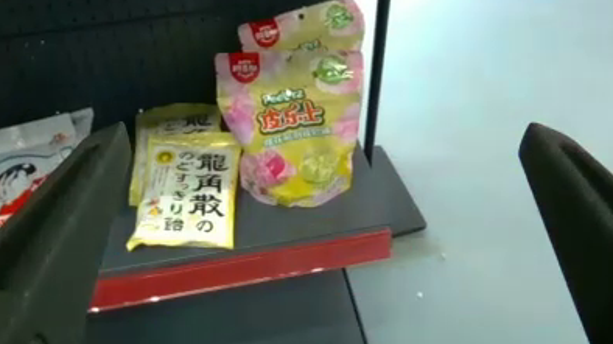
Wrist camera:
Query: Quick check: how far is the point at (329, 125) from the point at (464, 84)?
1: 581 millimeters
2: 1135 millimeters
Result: 2
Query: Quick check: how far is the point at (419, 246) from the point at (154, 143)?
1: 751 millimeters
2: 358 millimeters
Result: 1
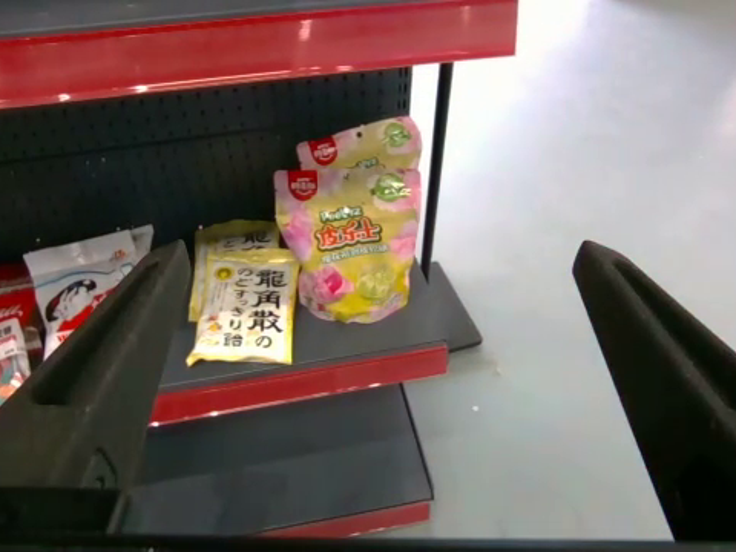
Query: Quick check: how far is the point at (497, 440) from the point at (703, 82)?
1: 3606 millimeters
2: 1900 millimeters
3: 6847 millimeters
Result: 2
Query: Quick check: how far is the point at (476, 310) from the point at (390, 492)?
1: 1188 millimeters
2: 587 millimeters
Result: 2
